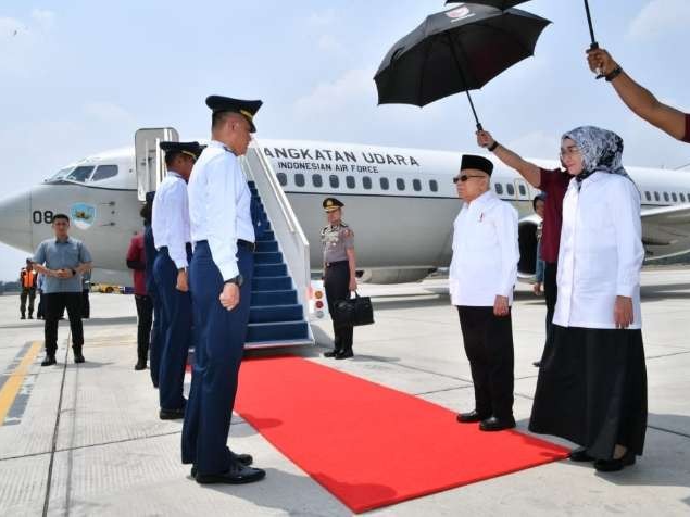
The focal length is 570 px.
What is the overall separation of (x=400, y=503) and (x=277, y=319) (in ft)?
14.9

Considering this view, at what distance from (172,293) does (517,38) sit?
11.2 ft

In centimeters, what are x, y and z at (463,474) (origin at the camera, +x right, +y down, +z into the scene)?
(57, 103, 272)

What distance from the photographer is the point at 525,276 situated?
11.9 metres

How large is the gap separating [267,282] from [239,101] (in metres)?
4.62

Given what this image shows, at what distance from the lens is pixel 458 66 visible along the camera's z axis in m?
4.40

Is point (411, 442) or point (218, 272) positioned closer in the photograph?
point (218, 272)

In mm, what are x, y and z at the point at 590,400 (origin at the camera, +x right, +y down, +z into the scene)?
(1196, 691, 2776)

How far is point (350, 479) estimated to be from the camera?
8.73 feet

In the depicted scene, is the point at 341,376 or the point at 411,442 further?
the point at 341,376

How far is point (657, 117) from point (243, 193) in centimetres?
196

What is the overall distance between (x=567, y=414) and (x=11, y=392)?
14.4 feet

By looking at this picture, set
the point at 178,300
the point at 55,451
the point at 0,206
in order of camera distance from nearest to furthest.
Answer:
1. the point at 55,451
2. the point at 178,300
3. the point at 0,206

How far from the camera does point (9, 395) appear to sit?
4651 mm

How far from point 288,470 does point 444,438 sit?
970 mm

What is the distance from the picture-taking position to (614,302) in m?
2.76

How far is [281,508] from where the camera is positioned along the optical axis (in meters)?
2.38

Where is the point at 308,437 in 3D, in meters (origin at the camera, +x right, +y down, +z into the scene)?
(-0.22, 1.06, 3.35)

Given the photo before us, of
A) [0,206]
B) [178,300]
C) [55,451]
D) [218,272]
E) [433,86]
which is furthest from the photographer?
[0,206]

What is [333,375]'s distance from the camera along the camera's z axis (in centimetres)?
520

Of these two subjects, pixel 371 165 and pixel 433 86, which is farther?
pixel 371 165

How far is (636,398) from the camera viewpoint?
276cm

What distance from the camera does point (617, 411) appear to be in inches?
105
